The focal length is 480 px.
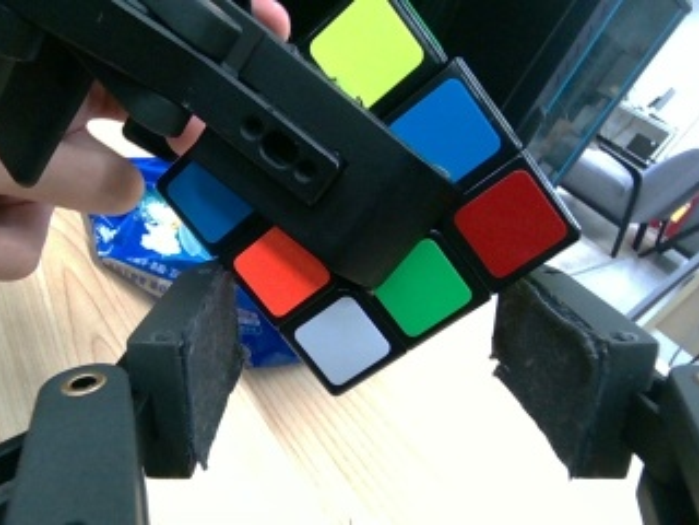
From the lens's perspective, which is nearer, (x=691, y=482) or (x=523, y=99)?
(x=691, y=482)

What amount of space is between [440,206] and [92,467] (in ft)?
0.188

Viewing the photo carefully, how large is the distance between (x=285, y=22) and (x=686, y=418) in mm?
147

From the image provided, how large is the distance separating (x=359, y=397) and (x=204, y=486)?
0.329ft

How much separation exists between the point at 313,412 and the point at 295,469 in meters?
0.034

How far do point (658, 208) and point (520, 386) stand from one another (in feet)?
11.144

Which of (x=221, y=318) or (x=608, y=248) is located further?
(x=608, y=248)

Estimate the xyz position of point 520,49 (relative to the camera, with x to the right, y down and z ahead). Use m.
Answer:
(0.453, -0.565, 1.274)

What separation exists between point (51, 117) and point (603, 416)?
106 mm

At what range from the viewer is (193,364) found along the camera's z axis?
0.085 m

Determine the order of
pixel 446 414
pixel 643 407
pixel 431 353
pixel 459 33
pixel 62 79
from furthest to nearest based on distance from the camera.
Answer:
pixel 459 33
pixel 431 353
pixel 446 414
pixel 643 407
pixel 62 79

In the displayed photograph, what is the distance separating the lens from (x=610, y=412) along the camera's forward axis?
90mm

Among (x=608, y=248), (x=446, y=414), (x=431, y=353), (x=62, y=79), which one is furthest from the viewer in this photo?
(x=608, y=248)

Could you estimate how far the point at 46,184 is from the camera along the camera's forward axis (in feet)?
0.338

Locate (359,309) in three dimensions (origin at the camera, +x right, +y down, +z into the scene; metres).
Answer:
(0.002, 0.009, 0.087)

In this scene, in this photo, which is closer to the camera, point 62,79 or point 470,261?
point 62,79

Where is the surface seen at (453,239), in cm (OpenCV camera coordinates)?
(1.9, -0.4, 8.7)

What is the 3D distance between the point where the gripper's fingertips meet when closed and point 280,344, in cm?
13.7

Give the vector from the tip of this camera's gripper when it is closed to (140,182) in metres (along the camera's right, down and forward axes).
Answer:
(-0.064, -0.030, 0.022)

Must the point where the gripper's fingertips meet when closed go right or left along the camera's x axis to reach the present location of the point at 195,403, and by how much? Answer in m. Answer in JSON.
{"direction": "left", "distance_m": 0.032}

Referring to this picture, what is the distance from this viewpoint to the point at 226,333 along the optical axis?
0.107 metres

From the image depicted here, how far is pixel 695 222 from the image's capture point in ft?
9.976

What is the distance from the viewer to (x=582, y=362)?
0.092 m

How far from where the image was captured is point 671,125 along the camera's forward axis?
3.720 meters

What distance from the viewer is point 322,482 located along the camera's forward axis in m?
0.214

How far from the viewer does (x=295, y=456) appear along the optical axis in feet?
0.718

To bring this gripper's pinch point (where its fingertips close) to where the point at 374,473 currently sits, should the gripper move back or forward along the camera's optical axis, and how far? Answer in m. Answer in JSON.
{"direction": "forward", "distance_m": 0.117}
